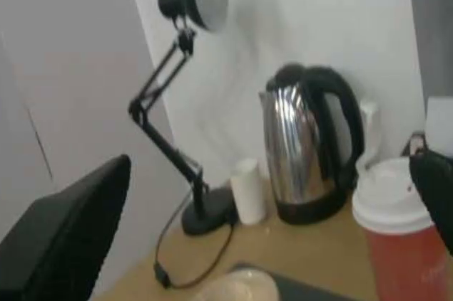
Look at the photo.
**Question:** What's the grasp width for the cup located at (246, 180)?
a) 10.2 cm b) 6.7 cm c) 2.8 cm d) 4.3 cm
**Answer:** b)

**Question:** Along the viewing direction, how far away is the cup located at (246, 180)?
a) 17.1 cm b) 8.2 cm c) 35.6 cm d) 74.2 cm
**Answer:** d)

